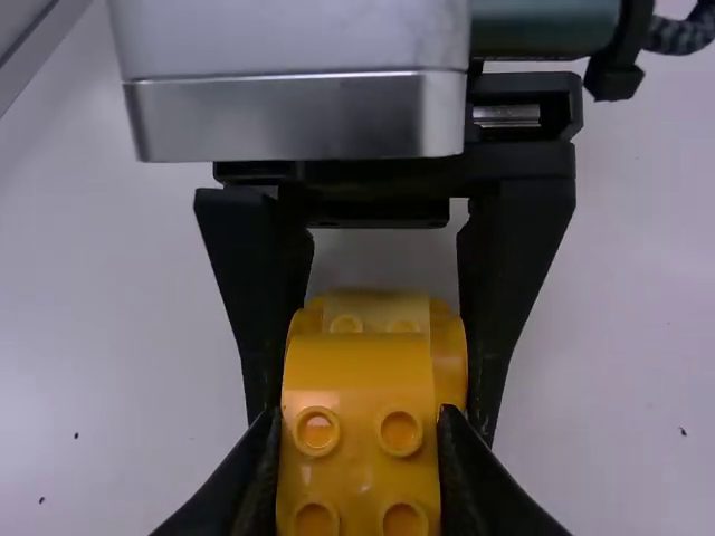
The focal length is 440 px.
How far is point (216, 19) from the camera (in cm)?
7.0
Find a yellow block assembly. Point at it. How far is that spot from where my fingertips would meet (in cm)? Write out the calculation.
Where the fingertips would meet: pixel (362, 433), depth: about 9.5 cm
Yellow block assembly: pixel (375, 360), depth: about 9.3 cm
Forward = object depth - fingertip depth = 9.3 - 9.5 = -0.2 cm
Right of the fingertips: about 0.3 cm
Down from the fingertips: about -1.6 cm
Straight-line distance = sqrt(forward^2 + right^2 + down^2) = sqrt((-0.2)^2 + 0.3^2 + (-1.6)^2) = 1.6 cm
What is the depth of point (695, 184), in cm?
20.1
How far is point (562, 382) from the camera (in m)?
0.155
